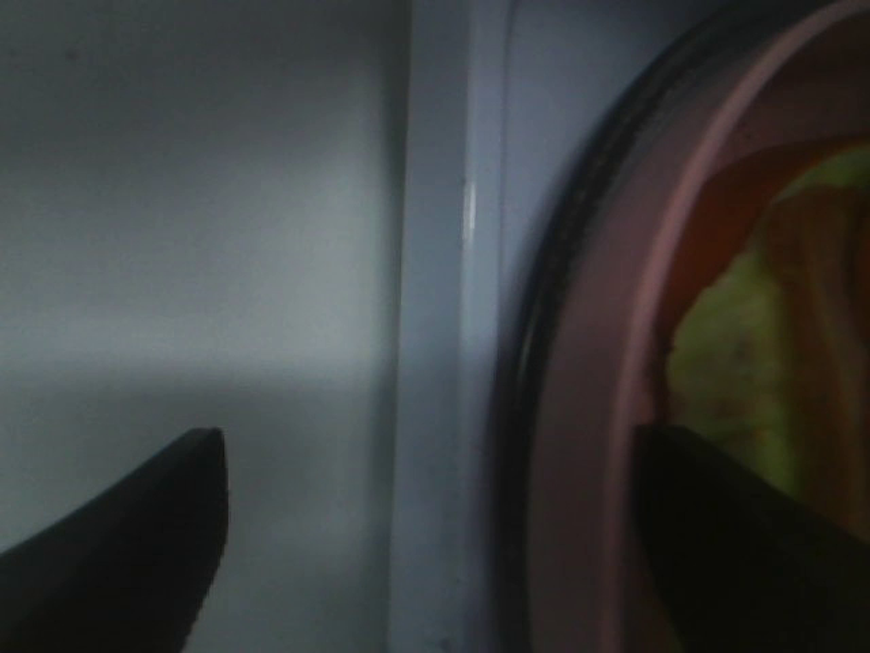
(1) How far forward of the tool tip is the sandwich near column 761, row 314, along the tool axis? Use cm.
Solution: 1.7
(2) Am I to the right of the sandwich near column 761, row 314, meaning I should slide left?
Solution: no
(3) which way in the cam pic up or down so the jaws face the sandwich near column 761, row 314
Solution: up
